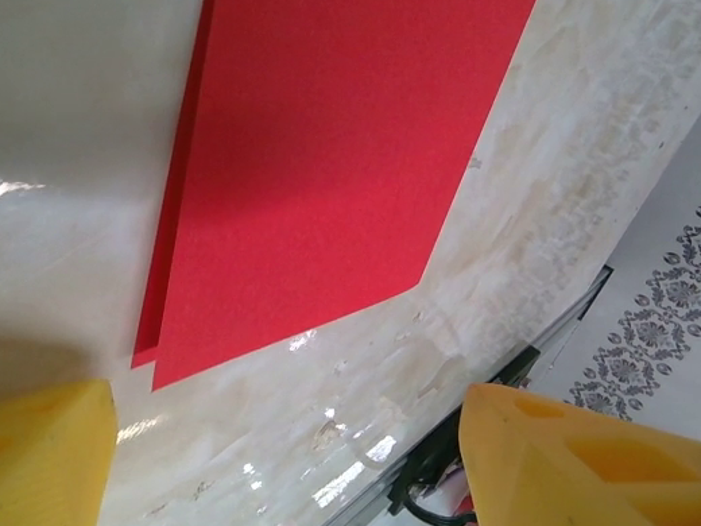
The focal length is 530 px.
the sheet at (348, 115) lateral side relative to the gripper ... right
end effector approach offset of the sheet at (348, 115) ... 36 mm
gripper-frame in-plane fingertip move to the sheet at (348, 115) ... right by 12 mm, up by 43 mm
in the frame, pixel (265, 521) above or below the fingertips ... below
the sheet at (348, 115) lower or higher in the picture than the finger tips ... higher
